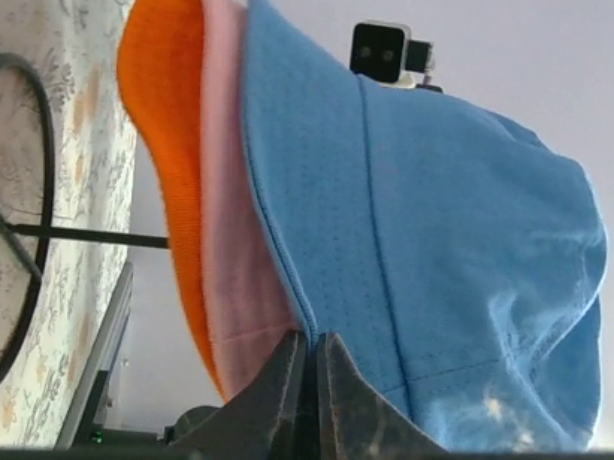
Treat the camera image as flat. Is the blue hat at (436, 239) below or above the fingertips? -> Above
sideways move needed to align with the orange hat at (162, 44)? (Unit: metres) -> Left 0.041 m
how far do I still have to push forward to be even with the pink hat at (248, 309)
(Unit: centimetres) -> 0.6 cm
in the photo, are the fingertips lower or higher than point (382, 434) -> Higher
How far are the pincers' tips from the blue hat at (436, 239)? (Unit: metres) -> 0.056 m
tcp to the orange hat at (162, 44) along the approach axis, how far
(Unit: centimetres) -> 6.9 cm
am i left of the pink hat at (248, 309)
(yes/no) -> No
